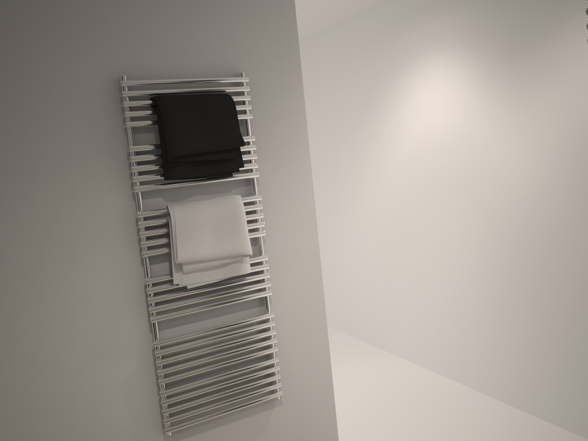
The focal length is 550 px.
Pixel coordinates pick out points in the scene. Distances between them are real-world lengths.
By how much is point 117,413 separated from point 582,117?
236 centimetres

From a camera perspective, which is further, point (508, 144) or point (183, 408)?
point (508, 144)

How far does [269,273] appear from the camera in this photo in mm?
2213

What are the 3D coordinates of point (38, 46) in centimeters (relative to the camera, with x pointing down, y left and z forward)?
(-56, 83, 177)

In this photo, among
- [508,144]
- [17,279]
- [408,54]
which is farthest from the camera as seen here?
[408,54]

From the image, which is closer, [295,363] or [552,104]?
[295,363]

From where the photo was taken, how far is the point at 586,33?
249 cm

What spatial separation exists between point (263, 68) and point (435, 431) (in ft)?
7.09

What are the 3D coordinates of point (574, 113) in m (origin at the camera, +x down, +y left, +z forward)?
(-0.51, -1.33, 2.61)

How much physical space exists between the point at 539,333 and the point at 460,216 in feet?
2.60

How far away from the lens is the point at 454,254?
137 inches

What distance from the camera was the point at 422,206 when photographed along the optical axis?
3.67 metres

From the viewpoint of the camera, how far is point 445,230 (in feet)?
11.5

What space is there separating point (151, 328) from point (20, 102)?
883 millimetres

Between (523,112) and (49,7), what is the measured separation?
7.43ft

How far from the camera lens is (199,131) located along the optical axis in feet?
6.27

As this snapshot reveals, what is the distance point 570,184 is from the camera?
2693 mm

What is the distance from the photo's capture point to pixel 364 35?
3.92 metres

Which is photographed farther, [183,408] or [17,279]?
[183,408]

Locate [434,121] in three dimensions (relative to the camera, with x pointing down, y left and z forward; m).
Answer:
(-0.62, -0.88, 3.44)

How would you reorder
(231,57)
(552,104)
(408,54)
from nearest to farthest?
(231,57), (552,104), (408,54)

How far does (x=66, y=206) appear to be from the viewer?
184cm

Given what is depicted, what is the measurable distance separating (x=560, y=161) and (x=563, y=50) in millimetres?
528
